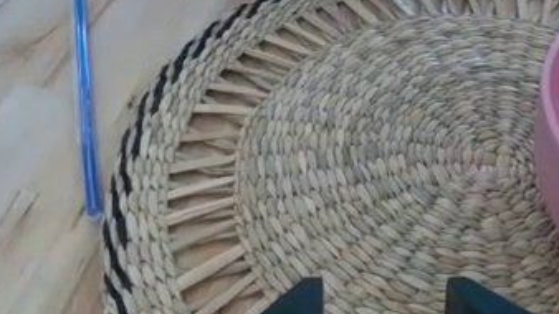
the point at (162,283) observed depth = 10 in
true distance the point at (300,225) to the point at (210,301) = 2 in
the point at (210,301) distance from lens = 9 in
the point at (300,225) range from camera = 10 in
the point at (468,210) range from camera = 10 in
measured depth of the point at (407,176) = 11 in
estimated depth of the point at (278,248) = 10 in
